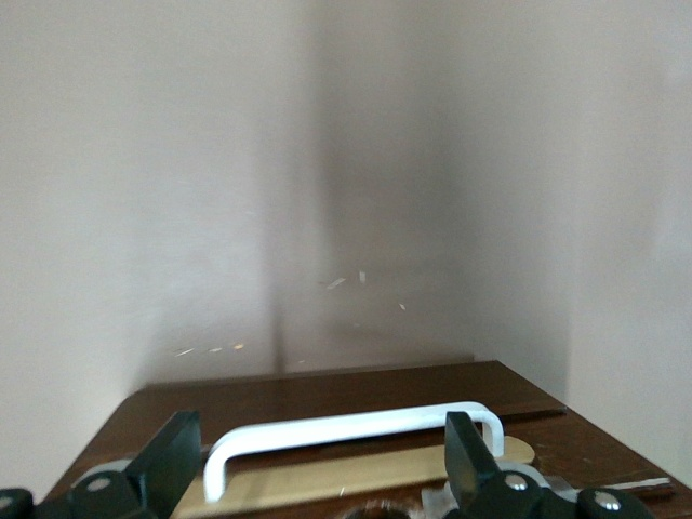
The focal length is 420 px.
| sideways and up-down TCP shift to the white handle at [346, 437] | right: 0.9 cm, down: 3.8 cm |
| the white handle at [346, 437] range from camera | 23.0 cm |
